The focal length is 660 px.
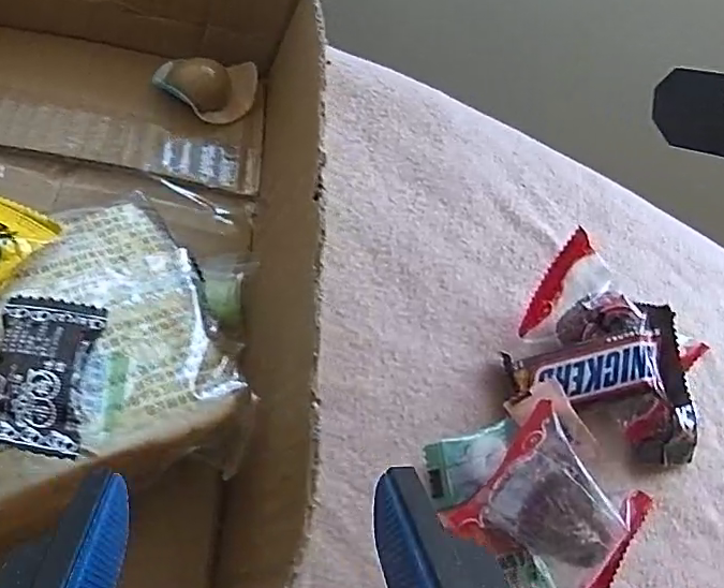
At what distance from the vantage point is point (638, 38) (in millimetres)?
703

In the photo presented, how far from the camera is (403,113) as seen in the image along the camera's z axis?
1.075 ft

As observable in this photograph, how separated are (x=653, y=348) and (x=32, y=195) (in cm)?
24.8

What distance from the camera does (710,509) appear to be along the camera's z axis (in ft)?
0.93

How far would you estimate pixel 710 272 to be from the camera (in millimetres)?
377

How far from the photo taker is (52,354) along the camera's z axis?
0.15 m

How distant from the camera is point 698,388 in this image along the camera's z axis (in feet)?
1.05

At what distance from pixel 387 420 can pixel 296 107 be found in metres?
0.12

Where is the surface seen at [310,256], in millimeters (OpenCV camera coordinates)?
(-15, -11, 188)

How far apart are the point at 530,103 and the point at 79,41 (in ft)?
2.15

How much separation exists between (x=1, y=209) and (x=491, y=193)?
0.739ft

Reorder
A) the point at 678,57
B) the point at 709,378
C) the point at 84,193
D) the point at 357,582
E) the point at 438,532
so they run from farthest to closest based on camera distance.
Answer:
the point at 678,57 → the point at 709,378 → the point at 84,193 → the point at 357,582 → the point at 438,532

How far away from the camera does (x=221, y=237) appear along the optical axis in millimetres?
244

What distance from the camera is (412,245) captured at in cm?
28.5

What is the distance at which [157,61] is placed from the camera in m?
0.28

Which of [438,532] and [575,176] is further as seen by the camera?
[575,176]

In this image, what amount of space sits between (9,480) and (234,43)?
0.22m

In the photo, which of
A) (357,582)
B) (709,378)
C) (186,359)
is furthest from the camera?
(709,378)

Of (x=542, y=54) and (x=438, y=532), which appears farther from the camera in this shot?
(x=542, y=54)

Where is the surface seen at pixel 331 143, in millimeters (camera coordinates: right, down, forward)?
(-13, -70, 302)

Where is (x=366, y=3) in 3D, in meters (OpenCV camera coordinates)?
(0.014, -0.340, 0.727)

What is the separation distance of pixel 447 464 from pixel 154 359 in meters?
0.12

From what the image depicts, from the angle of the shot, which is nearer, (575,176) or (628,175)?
(575,176)
